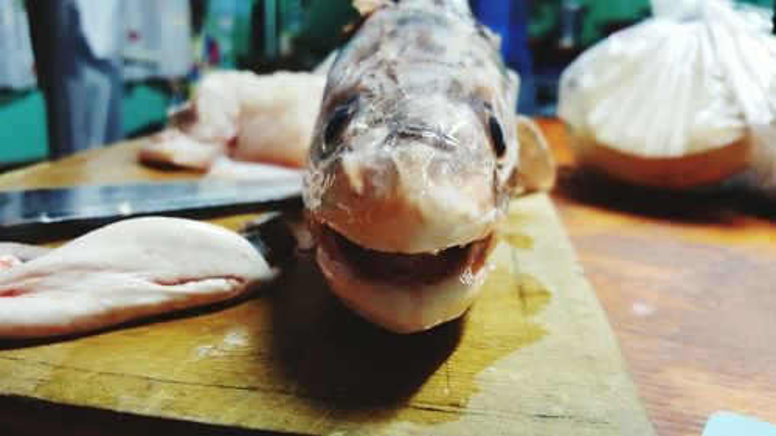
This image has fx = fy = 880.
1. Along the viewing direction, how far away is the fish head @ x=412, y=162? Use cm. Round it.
Somewhere near 33cm.
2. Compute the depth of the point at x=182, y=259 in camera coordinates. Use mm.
Roughly 395mm from the viewpoint.
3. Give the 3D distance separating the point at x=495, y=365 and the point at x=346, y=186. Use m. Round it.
I get 0.10m.
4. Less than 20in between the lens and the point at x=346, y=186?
Yes
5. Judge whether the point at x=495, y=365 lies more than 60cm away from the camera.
No
